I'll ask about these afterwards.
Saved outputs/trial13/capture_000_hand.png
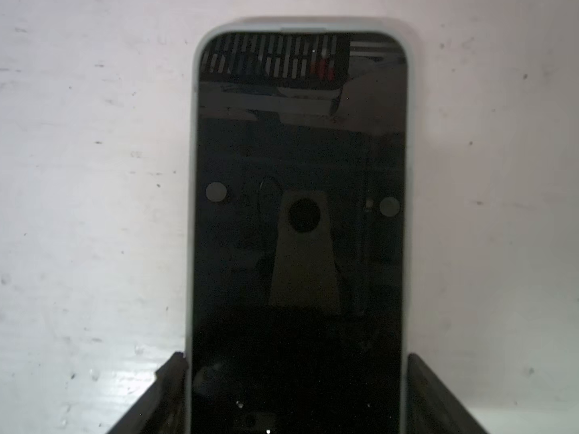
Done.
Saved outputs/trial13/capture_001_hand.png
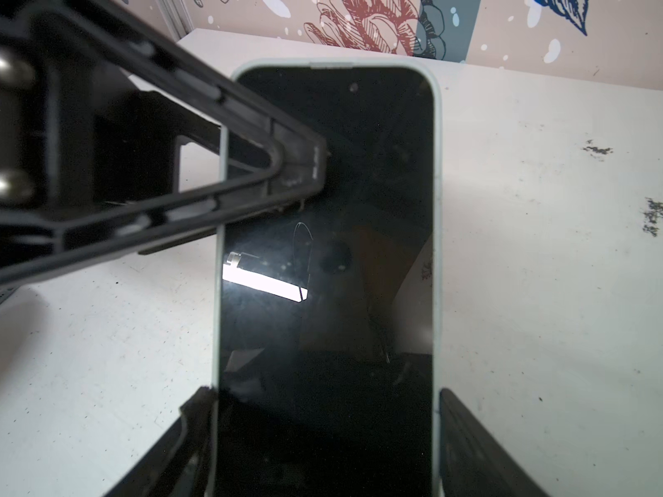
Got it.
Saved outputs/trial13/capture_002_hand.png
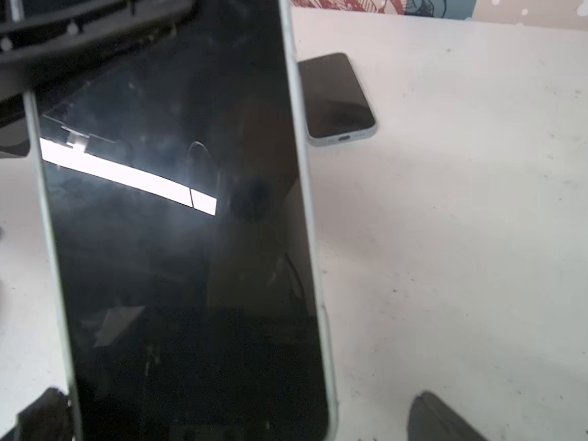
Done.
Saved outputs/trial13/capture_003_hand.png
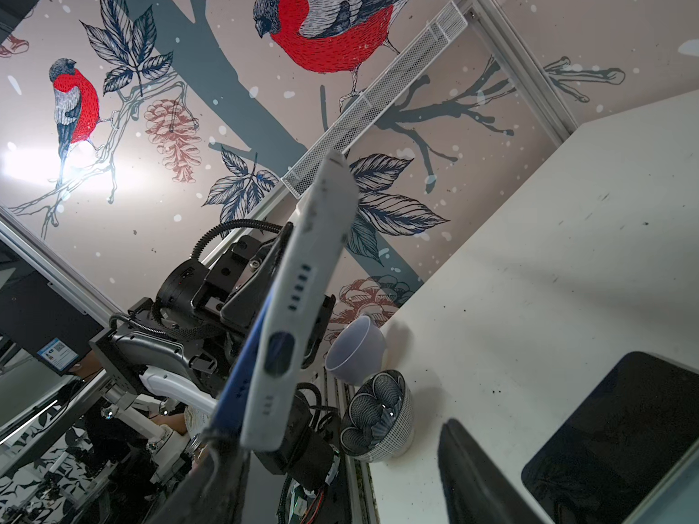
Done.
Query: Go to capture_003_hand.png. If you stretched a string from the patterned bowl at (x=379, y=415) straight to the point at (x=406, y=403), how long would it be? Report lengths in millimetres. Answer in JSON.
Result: {"result_mm": 92}
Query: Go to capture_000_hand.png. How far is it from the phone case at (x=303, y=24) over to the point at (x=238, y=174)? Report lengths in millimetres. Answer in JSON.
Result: {"result_mm": 59}
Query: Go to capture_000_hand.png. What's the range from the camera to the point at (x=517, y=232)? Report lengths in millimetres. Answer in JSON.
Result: {"result_mm": 101}
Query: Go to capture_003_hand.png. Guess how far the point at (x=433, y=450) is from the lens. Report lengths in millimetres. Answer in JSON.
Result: {"result_mm": 364}
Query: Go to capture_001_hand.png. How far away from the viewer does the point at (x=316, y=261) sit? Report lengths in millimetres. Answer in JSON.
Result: {"result_mm": 94}
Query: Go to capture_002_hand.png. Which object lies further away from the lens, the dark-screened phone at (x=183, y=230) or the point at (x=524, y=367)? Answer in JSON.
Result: {"result": "point at (x=524, y=367)"}
